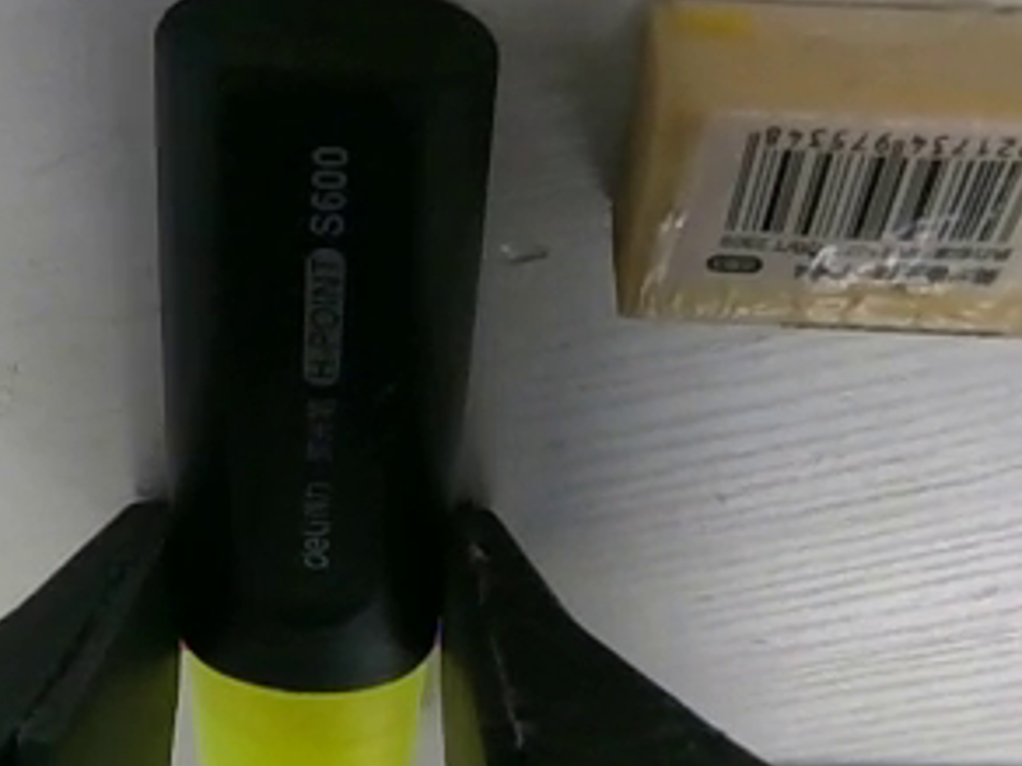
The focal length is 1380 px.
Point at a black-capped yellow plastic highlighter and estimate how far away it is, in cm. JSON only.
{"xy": [323, 110], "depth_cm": 9.7}
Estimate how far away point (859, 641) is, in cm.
16.1
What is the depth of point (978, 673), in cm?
16.5
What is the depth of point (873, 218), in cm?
9.5
